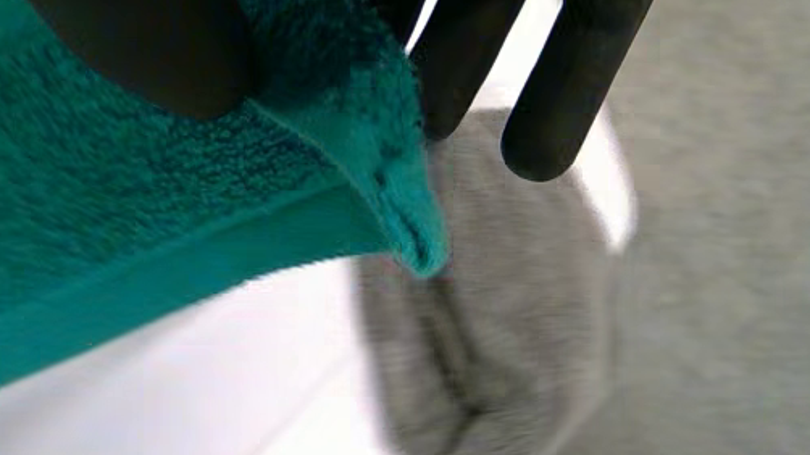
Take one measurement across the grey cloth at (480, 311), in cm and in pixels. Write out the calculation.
True size ≈ 14.9 cm
Edges: (380, 405), (588, 211)
Size in pixels = √((588 - 380)² + (405 - 211)²) = 284 px
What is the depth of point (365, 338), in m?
0.322
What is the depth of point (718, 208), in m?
0.622
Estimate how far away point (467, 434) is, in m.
0.298
